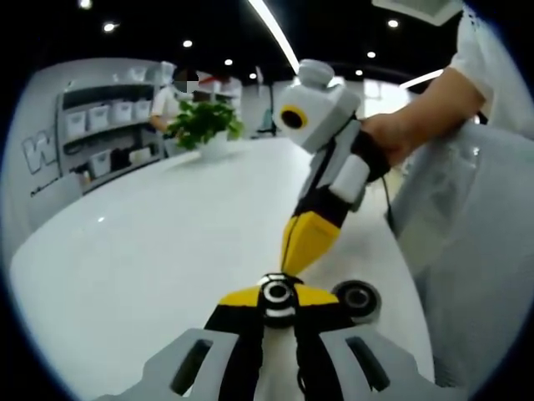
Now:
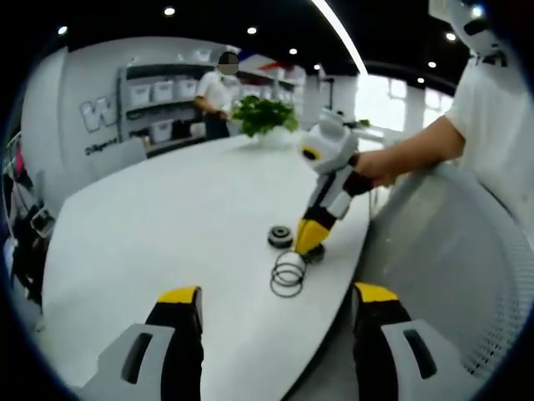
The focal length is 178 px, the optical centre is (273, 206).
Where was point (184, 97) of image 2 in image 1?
[120, 122]
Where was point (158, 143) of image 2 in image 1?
[98, 177]
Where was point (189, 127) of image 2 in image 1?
[128, 155]
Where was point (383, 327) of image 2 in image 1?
on the gripper
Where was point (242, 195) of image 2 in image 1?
[185, 224]
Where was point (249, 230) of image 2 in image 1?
[209, 296]
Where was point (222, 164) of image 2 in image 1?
[158, 186]
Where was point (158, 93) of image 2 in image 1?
[93, 120]
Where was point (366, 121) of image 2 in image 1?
hidden
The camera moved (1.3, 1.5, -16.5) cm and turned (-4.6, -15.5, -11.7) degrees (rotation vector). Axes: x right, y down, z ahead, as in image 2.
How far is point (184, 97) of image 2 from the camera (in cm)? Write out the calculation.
Match in image 1: (120, 122)
Lens distortion: too large to triangulate
Depth ≈ 172.3 cm
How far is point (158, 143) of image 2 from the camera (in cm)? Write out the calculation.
Match in image 1: (98, 177)
Lens distortion: too large to triangulate
Depth ≈ 183.9 cm
